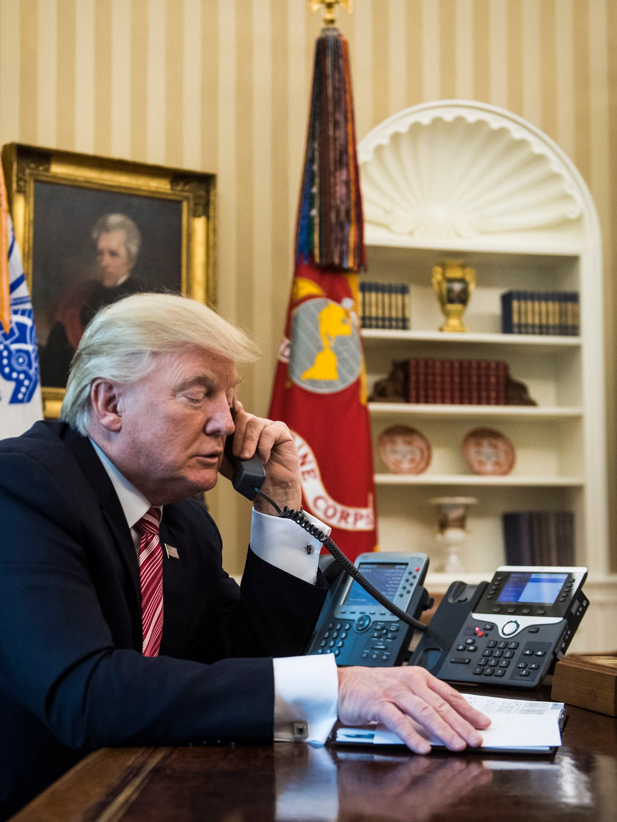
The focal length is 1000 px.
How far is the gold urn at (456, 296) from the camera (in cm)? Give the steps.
Opposite edges: (453, 259), (453, 332)
Real size across the view ≈ 28.6 cm
Apparent size = 332 - 259 = 73 px
Depth = focal length · real size / apparent size = 1000 · 28.6 / 73 = 391.8 cm
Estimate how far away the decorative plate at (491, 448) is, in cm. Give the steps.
Opposite edges: (461, 451), (515, 451)
Real size across the view ≈ 22.0 cm
Apparent size = 515 - 461 = 54 px
Depth = focal length · real size / apparent size = 1000 · 22.0 / 54 = 407.4 cm
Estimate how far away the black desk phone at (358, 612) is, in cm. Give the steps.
Opposite edges: (306, 653), (426, 554)
Real size across the view ≈ 24.4 cm
Apparent size = √((426 - 306)² + (653 - 554)²) = 156 px
Depth = focal length · real size / apparent size = 1000 · 24.4 / 156 = 156.4 cm
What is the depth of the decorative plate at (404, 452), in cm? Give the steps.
Opposite edges: (377, 449), (431, 449)
Real size across the view ≈ 21.9 cm
Apparent size = 431 - 377 = 54 px
Depth = focal length · real size / apparent size = 1000 · 21.9 / 54 = 405.6 cm
